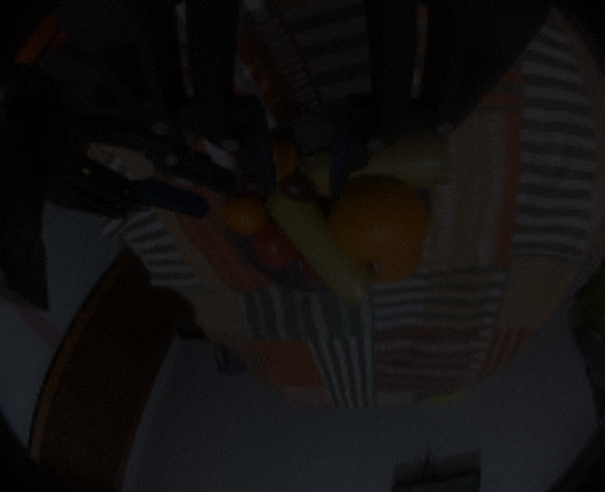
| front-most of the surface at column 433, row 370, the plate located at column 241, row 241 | The plate located at column 241, row 241 |
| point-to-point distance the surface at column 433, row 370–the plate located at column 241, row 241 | 37.2 centimetres |
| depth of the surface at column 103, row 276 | 89.1 centimetres |
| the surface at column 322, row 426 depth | 93.8 centimetres |
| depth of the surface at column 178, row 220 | 24.3 centimetres |
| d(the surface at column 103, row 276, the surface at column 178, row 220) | 112.9 centimetres |
